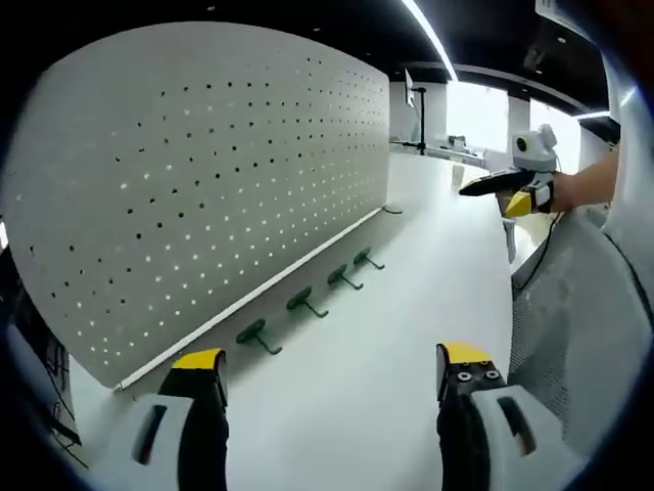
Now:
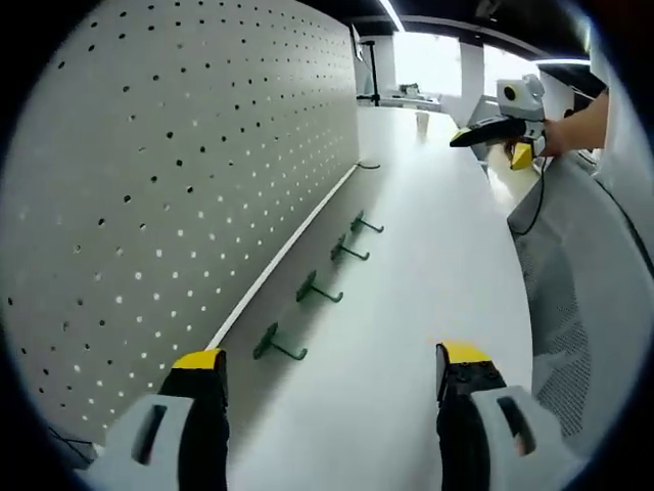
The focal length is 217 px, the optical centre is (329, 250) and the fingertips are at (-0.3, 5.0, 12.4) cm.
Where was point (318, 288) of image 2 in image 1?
[308, 303]
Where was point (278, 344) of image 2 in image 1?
[261, 338]
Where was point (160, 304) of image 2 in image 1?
[159, 286]
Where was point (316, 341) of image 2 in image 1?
[293, 343]
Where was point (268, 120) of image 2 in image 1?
[294, 155]
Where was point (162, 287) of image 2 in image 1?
[164, 274]
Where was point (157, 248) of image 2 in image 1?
[167, 243]
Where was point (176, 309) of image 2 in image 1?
[170, 294]
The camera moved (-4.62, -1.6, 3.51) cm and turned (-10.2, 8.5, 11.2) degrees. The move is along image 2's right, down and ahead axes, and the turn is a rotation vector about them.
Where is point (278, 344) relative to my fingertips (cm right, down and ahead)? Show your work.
Match in image 1: (261, 338)
Lens distortion: small
Without the rotation = (261, 338) rotated by (10.2, -8.5, -11.2) degrees = (244, 313)
Shift in x = 244 − 278 = -34 px
Pixels from centre = 244 − 329 = -85 px
Depth = (focal length × move right − pixels from centre × move ahead) / shift = (217 × (-4.62) − (-85) × 3.51) / (-34) = (-1002.54 − (-298.35)) / (-34) = -704.19 / (-34) = 20.7 cm
Right of the camera ≈ -5.4 cm
Down from the camera ≈ 9.8 cm
Offset = (right, down, depth) − fingertips = (-5.4, 9.8, 20.7) − (-0.3, 5.0, 12.4) = (-5.1, 4.8, 8.3) cm
Between the fingers? no
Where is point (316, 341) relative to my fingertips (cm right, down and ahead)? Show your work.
Match in image 1: (293, 343)
Lens distortion: small
Without the rotation = (293, 343) rotated by (10.2, -8.5, -11.2) degrees = (277, 310)
Shift in x = 277 − 316 = -39 px
Pixels from centre = 277 − 329 = -52 px
Depth = (focal length × move right − pixels from centre × move ahead) / shift = (217 × (-4.62) − (-52) × 3.51) / (-39) = (-1002.54 − (-182.52)) / (-39) = -820.02 / (-39) = 21.0 cm
Right of the camera ≈ -1.4 cm
Down from the camera ≈ 9.4 cm
Offset = (right, down, depth) − fingertips = (-1.4, 9.4, 21.0) − (-0.3, 5.0, 12.4) = (-1.1, 4.4, 8.6) cm
Between the fingers? no
